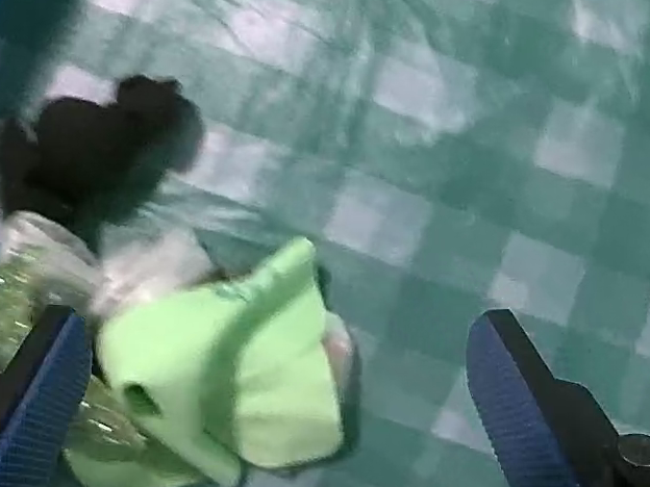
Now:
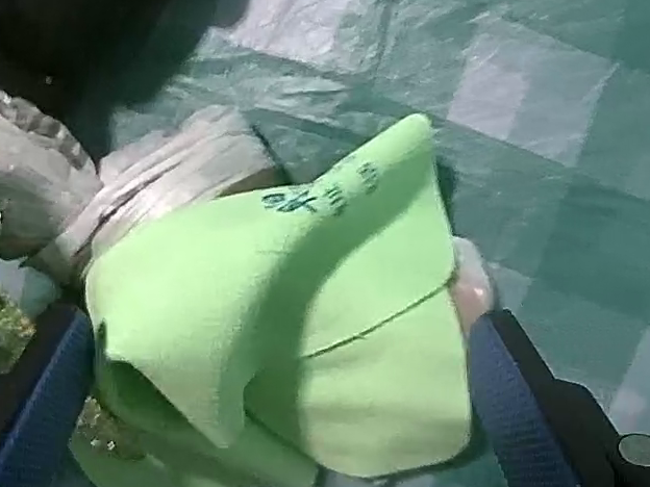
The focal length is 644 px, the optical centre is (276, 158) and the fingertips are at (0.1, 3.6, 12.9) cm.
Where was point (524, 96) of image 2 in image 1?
[377, 223]
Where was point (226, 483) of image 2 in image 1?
[181, 478]
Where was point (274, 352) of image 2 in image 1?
[220, 381]
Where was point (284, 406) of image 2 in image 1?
[225, 418]
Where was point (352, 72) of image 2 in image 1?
[264, 206]
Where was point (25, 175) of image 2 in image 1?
[61, 272]
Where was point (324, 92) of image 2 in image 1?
[246, 219]
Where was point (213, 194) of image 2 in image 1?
[181, 287]
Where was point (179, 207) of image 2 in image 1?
[162, 295]
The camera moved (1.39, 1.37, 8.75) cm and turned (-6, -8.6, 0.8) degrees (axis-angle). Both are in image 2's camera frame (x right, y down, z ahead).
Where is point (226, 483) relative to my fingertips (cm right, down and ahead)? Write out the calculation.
Same point in image 1: (181, 478)
Lens distortion: too large to triangulate
Depth: about 14.9 cm
Right of the camera: about -1.3 cm
Down from the camera: about 8.3 cm
From the fingertips = (right, down, depth) - fingertips = (-1.3, 8.3, 14.9) - (0.1, 3.6, 12.9) = (-1.4, 4.7, 2.0) cm
Would closing now pinch that exact spot? no
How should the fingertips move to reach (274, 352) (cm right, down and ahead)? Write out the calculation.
Same point in image 1: (220, 381)
Lens distortion: too large to triangulate
Depth: about 13.1 cm
Right of the camera: about 0.0 cm
Down from the camera: about 4.1 cm
From the fingertips = (right, down, depth) - fingertips = (0.0, 4.1, 13.1) - (0.1, 3.6, 12.9) = (-0.1, 0.5, 0.2) cm
Would closing now pinch that exact spot? yes
